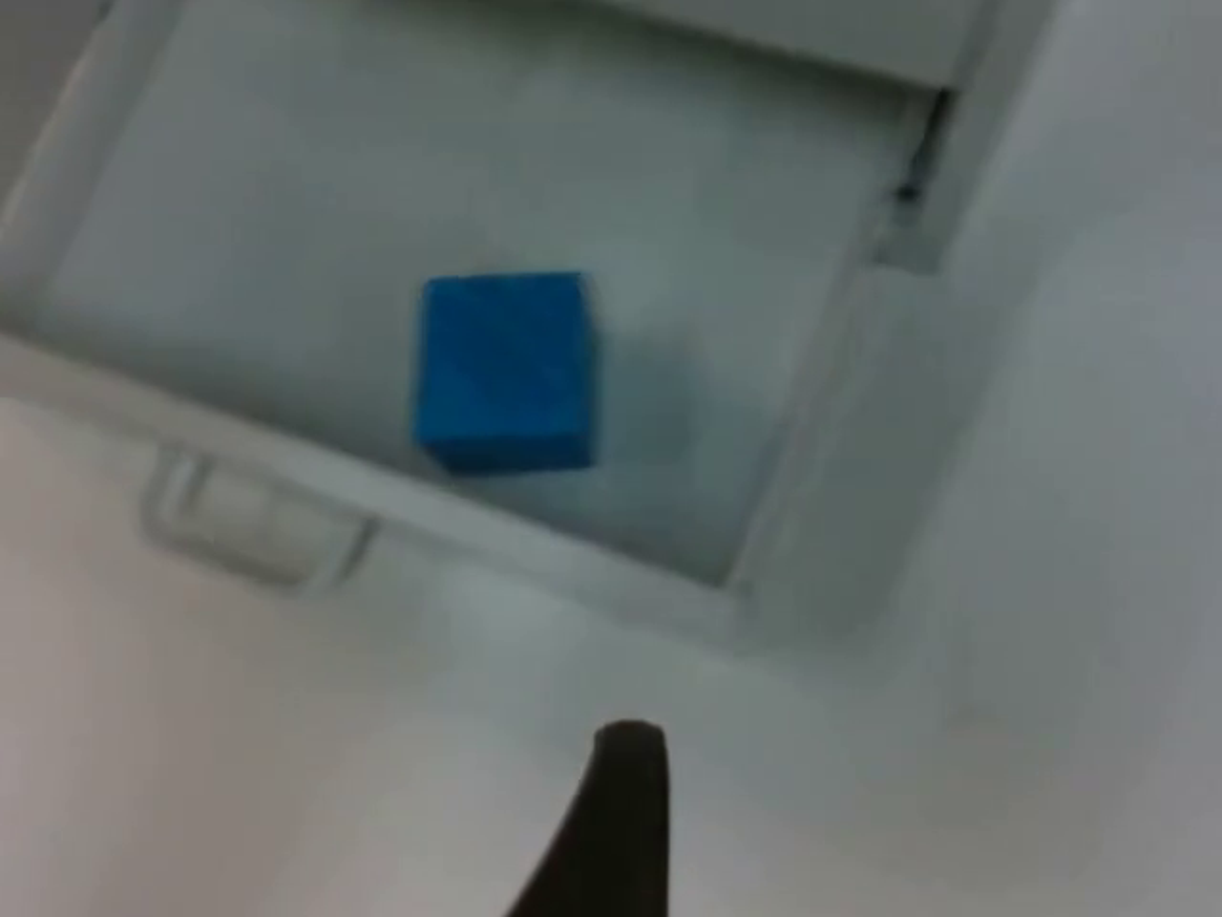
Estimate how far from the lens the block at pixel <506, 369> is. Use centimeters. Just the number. 34.8
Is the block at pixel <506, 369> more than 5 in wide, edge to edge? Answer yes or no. no
